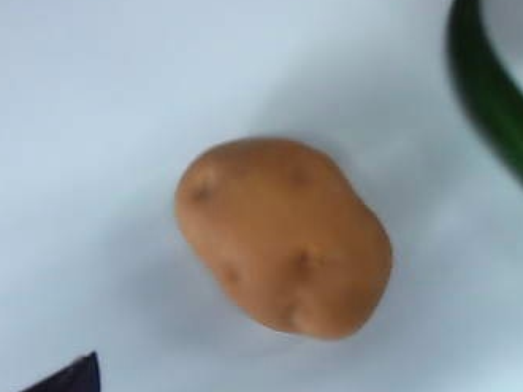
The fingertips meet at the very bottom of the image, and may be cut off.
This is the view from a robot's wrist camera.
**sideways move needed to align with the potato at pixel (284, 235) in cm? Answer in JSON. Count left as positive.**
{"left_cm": 1.5}

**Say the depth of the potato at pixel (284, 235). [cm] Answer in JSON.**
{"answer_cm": 25.4}

